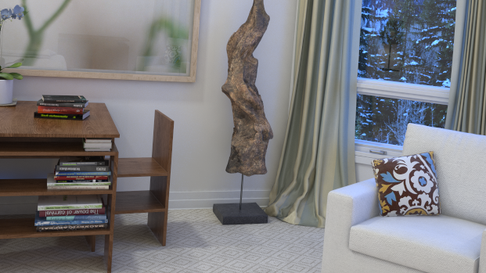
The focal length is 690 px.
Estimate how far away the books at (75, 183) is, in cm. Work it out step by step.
Endpoints: (47, 181), (111, 181)
Real size ≈ 27.5 cm
Apparent size = 111 − 47 = 64 px
Distance = focal length × real size / apparent size = 690 × 27.5 / 64 = 296.5 cm
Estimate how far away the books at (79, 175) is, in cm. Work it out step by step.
Endpoints: (54, 175), (111, 174)
Real size ≈ 24.2 cm
Apparent size = √((111 − 54)² + (175 − 174)²) = 57 px
Distance = focal length × real size / apparent size = 690 × 24.2 / 57 = 292.9 cm
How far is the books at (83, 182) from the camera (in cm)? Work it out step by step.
Endpoints: (47, 181), (111, 181)
Real size ≈ 27.5 cm
Apparent size = 111 − 47 = 64 px
Distance = focal length × real size / apparent size = 690 × 27.5 / 64 = 296.5 cm
